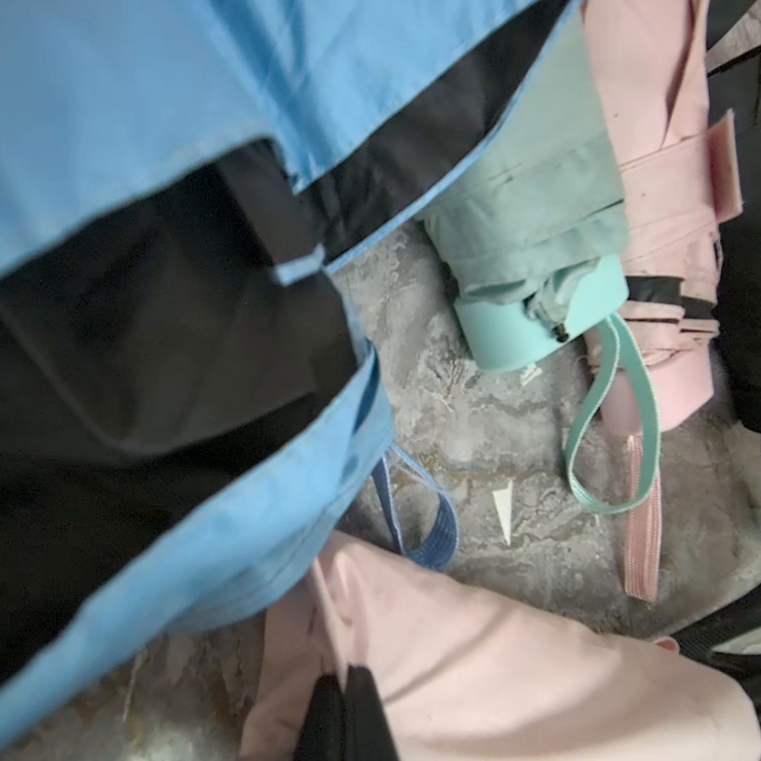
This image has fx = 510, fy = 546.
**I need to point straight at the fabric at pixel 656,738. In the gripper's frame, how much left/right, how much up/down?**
The in-plane displacement from the gripper axis to the fabric at pixel 656,738 amounts to 7.8 cm right and 3.8 cm down.

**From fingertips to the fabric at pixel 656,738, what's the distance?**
The distance separating the fabric at pixel 656,738 from the fingertips is 8.8 cm.

